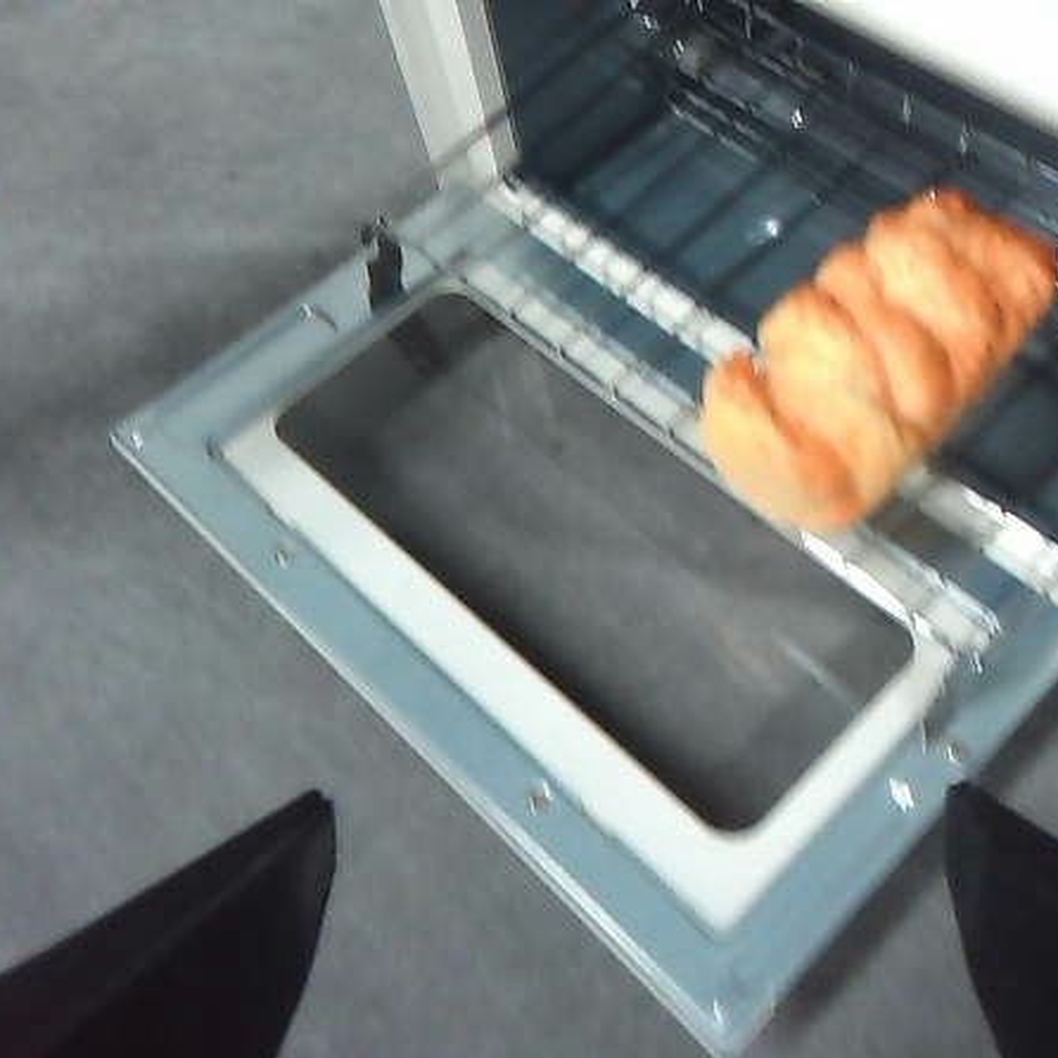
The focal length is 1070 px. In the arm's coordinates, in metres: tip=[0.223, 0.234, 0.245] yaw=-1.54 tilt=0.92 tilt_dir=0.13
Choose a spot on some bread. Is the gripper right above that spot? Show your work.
Bread: at (881, 357)
Going straight down, the gripper lands at: (716, 1044)
Error right in the picture ≈ 0.051 m
Error up in the picture ≈ 0.155 m
Picture right, in the arm's axes = (cos(yaw), sin(yaw)) = (cos(-1.54), sin(-1.54)) = (0.031, -1.000)
Picture up, in the arm's axes = (-sin(yaw), cos(yaw)) = (1.000, 0.031)
Move = error right * picture right + error up * picture up = 0.051 * (0.031, -1.000) + 0.155 * (1.000, 0.031) = (0.157, -0.046) m
Goal = tip + move = (0.223, 0.234) + (0.157, -0.046) = (0.380, 0.188) m
Distance to move = sqrt(0.157^2 + (-0.046)^2) = 0.164 m
Lined up (within 0.02 m)? 0.164 >= 0.02, so no
